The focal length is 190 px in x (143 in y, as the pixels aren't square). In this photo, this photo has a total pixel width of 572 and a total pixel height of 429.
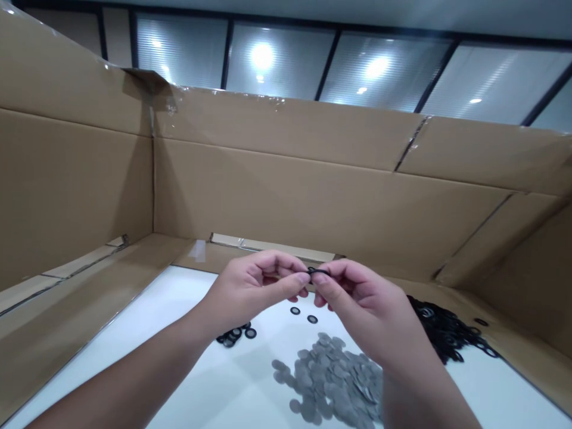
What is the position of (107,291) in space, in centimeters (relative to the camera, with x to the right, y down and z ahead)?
(-40.8, 23.6, 36.0)

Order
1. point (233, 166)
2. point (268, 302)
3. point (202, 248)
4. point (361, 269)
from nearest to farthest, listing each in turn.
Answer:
point (268, 302) < point (361, 269) < point (233, 166) < point (202, 248)

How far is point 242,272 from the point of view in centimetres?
17.3

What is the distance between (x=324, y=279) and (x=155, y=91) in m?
0.734

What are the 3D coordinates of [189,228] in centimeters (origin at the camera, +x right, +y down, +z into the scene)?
(-36.2, 7.1, 65.1)

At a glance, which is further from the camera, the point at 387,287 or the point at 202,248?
the point at 202,248

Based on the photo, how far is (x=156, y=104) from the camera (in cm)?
49.4

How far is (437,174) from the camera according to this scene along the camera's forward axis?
1.956 ft

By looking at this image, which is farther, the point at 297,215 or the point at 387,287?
the point at 297,215

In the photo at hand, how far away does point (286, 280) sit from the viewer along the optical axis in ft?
0.568

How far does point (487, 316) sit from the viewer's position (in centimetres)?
65.5

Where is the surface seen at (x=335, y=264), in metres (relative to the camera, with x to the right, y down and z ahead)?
(0.047, 0.066, 0.195)

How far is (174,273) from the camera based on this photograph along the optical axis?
0.477m

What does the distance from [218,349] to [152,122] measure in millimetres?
775

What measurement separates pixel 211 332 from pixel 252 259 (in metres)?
0.092

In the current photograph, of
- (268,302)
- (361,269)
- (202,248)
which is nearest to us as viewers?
(268,302)

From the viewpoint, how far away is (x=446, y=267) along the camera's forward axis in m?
0.757

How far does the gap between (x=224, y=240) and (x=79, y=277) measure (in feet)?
1.418

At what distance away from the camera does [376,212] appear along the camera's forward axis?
653mm

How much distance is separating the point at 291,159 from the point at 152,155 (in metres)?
0.445

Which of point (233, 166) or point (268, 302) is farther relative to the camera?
point (233, 166)

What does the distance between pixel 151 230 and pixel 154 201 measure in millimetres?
163

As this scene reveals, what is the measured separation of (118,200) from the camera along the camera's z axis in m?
0.473
